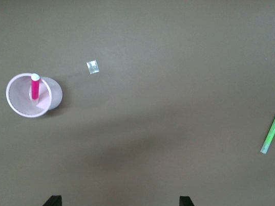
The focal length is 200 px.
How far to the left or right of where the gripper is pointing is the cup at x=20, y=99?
About 246mm left, I think.
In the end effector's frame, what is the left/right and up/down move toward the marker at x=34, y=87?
Move the gripper 197mm left and 119mm up.
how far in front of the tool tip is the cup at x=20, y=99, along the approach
288mm from the fingertips.
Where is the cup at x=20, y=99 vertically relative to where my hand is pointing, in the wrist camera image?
Approximately 94mm up.
